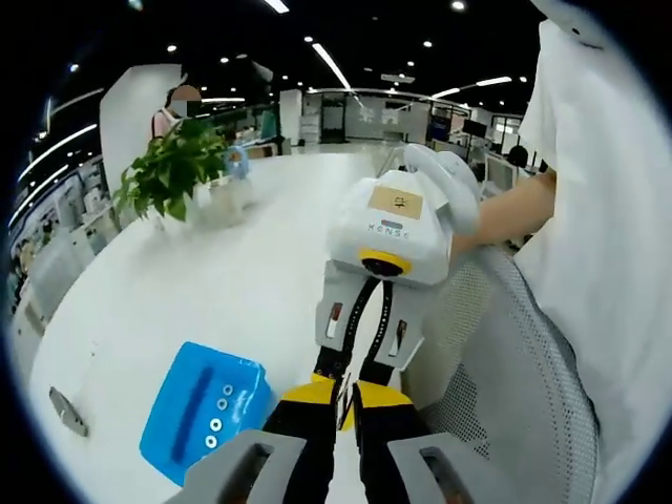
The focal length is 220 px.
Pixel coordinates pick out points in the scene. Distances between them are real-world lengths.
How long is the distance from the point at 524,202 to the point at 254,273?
445 mm

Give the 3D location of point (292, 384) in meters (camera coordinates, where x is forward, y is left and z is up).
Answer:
(0.240, 0.069, -0.137)

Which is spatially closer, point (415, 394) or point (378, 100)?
point (415, 394)

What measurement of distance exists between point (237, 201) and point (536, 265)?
0.640 metres

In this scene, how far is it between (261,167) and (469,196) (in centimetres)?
130.4

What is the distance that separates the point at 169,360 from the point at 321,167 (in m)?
1.066

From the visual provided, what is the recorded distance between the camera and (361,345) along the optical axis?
0.286 metres

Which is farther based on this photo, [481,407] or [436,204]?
[481,407]

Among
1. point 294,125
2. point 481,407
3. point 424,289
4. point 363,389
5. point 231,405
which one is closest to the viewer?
point 363,389

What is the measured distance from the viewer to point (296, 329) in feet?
1.000

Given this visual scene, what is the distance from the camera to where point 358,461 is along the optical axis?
16.8cm

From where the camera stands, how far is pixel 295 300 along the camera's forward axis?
34.8 centimetres

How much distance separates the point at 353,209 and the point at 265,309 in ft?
0.923

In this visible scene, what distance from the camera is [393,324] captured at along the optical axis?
14.8 centimetres

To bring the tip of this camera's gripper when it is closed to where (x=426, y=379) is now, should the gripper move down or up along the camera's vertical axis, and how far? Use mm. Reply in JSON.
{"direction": "down", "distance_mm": 79}

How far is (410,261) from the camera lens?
0.327ft

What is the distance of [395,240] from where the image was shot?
9.3 cm

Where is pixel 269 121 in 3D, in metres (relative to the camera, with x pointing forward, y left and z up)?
(1.320, 0.604, 1.149)

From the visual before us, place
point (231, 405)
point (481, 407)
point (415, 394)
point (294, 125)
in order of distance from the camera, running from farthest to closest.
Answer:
point (294, 125) → point (415, 394) → point (231, 405) → point (481, 407)

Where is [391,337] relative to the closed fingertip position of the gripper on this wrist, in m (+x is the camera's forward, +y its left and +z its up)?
(0.031, -0.026, 0.014)

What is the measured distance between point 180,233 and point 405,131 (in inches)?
208.75

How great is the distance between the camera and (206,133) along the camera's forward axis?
1.415 ft

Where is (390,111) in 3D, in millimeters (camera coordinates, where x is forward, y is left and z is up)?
(4059, -944, 3688)

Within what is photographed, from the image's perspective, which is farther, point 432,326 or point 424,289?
point 432,326

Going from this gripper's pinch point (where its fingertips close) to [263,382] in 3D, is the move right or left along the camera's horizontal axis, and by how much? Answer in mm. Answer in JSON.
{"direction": "left", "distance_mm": 94}

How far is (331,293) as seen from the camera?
0.518ft

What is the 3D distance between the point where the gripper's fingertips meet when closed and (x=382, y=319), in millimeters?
51
